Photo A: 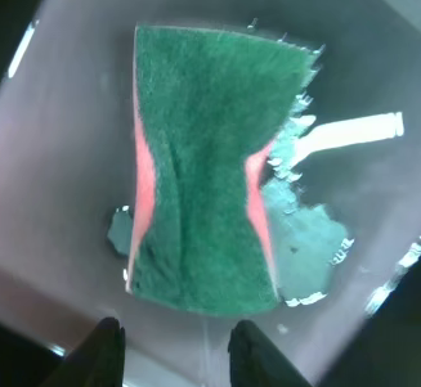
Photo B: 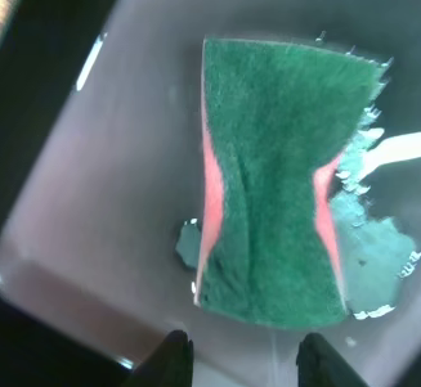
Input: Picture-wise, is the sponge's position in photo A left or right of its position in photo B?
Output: left
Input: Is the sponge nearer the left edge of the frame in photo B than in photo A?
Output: no
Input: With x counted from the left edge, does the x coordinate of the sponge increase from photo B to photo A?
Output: no
